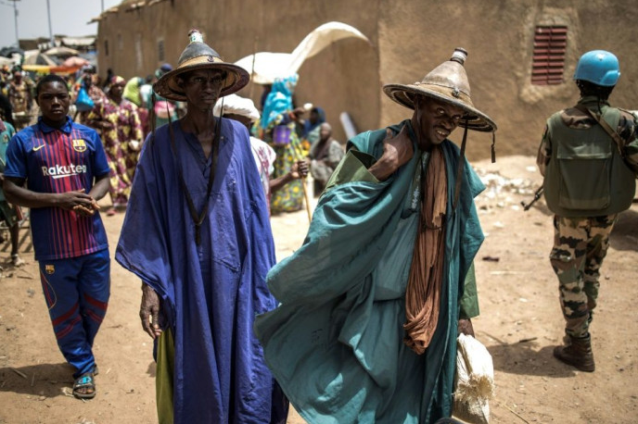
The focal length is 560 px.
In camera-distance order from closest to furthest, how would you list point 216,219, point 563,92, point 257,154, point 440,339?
point 440,339 → point 216,219 → point 257,154 → point 563,92

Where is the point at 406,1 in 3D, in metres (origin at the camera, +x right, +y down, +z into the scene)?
(1.54, -3.71, 9.93)

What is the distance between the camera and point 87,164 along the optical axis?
156 inches

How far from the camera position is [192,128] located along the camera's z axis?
2.86 meters

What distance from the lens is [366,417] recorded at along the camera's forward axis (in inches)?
89.3

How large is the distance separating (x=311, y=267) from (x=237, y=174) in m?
0.91

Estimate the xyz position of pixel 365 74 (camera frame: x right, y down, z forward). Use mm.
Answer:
(872, -2565, 10507)

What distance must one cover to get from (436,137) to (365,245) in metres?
0.52

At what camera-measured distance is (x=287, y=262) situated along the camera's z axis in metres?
2.17

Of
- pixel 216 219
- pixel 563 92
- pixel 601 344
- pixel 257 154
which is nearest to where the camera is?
pixel 216 219

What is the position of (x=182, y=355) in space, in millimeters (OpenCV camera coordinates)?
(-667, 703, 2740)

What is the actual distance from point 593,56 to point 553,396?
2.45 m

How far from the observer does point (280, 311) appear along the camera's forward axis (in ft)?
7.69

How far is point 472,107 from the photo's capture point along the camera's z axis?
2.13m

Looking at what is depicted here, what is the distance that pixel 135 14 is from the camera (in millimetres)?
22527

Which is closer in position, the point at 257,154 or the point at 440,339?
the point at 440,339

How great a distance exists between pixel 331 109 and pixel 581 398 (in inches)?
339

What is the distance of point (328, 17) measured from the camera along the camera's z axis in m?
11.2

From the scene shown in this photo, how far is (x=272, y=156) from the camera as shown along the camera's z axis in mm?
3865

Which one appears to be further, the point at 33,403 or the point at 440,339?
the point at 33,403

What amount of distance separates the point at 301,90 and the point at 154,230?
404 inches

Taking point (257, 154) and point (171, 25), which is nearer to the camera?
point (257, 154)

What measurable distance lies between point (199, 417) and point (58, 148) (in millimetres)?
2151
